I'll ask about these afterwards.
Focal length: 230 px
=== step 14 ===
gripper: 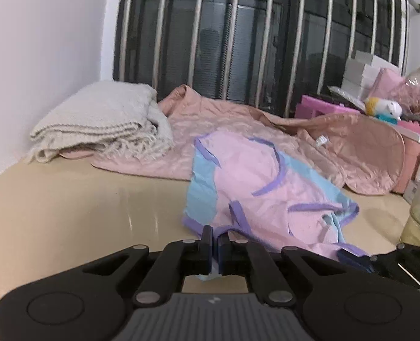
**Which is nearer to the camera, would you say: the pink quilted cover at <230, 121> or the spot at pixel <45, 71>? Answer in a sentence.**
Between the pink quilted cover at <230, 121> and the spot at pixel <45, 71>, the one closer to the camera is the spot at pixel <45, 71>.

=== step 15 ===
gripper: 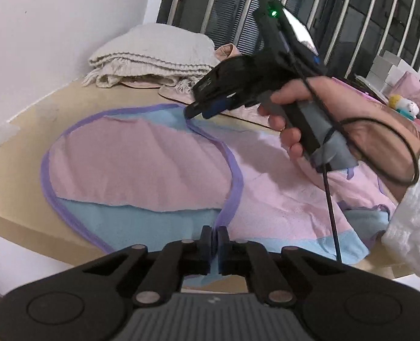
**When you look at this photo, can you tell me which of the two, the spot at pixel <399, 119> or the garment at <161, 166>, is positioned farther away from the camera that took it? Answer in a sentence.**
Between the spot at pixel <399, 119> and the garment at <161, 166>, the greater distance from the camera belongs to the spot at pixel <399, 119>.

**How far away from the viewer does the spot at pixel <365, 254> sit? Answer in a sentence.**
Along the camera's viewing axis, the spot at pixel <365, 254> is 19.3 cm out.

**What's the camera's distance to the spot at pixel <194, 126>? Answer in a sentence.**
In camera coordinates, the spot at pixel <194, 126> has a depth of 33.8 cm.

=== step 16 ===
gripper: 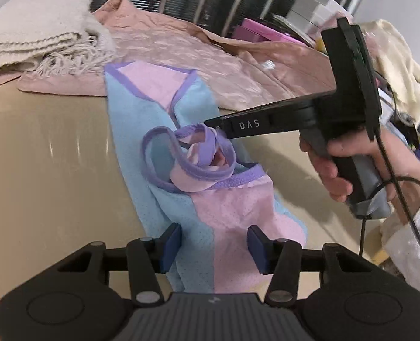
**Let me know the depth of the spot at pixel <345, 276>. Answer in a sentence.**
In this image, the depth of the spot at pixel <345, 276> is roughly 6.2 cm.

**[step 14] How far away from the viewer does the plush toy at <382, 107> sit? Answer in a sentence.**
Judging by eye, the plush toy at <382, 107> is 46.7 cm from the camera.

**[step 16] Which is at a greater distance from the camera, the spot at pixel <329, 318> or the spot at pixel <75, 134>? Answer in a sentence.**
Between the spot at pixel <329, 318> and the spot at pixel <75, 134>, the more distant from the lens is the spot at pixel <75, 134>.

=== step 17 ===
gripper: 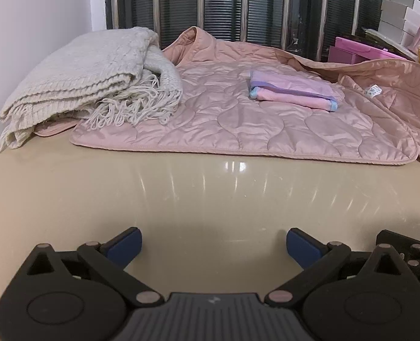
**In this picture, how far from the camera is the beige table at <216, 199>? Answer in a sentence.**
The distance from the camera to the beige table at <216, 199> is 18.8 cm.

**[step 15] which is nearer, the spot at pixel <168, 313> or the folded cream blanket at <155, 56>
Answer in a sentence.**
For the spot at pixel <168, 313> versus the folded cream blanket at <155, 56>, closer to the camera is the spot at pixel <168, 313>.

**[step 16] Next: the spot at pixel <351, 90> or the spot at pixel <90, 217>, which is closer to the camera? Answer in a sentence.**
The nearer to the camera, of the spot at pixel <351, 90> and the spot at pixel <90, 217>, is the spot at pixel <351, 90>.

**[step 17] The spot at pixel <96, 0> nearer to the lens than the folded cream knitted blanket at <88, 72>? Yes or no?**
no

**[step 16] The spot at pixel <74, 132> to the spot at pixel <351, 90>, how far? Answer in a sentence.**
Measured in 3D, the distance from the spot at pixel <74, 132> to the spot at pixel <351, 90> is 26.3 cm.

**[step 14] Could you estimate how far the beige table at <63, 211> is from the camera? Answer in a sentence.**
Judging by eye, the beige table at <63, 211> is 26.8 cm from the camera.

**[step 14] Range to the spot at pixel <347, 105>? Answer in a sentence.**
The camera sees the spot at pixel <347, 105> at a depth of 67.2 cm.

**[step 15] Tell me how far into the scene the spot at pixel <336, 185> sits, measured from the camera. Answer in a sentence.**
The z-distance from the camera to the spot at pixel <336, 185> is 30.3 cm.

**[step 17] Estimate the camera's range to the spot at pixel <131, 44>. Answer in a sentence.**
Seen from the camera, the spot at pixel <131, 44> lies at a depth of 32.5 cm.

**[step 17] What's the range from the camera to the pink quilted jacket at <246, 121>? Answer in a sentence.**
The camera is separated from the pink quilted jacket at <246, 121> by 28.7 cm.

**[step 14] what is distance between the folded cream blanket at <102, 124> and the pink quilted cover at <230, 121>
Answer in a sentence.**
The real-world distance between the folded cream blanket at <102, 124> and the pink quilted cover at <230, 121> is approximately 45.6 cm.

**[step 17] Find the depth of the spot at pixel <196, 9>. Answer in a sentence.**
The camera's distance to the spot at pixel <196, 9> comes out to 56.7 cm.

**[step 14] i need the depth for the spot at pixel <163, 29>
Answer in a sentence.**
The spot at pixel <163, 29> sits 73.7 cm from the camera.

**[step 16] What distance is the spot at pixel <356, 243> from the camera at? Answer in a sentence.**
The scene depth at the spot at pixel <356, 243> is 23.3 cm.

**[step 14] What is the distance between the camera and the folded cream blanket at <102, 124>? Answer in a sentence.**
The distance between the lens and the folded cream blanket at <102, 124> is 42.3 cm.

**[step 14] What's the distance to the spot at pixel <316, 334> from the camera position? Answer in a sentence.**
The spot at pixel <316, 334> sits 4.0 cm from the camera.

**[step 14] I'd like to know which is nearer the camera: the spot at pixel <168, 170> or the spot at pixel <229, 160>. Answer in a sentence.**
Of the spot at pixel <229, 160> and the spot at pixel <168, 170>, the one nearer the lens is the spot at pixel <168, 170>.

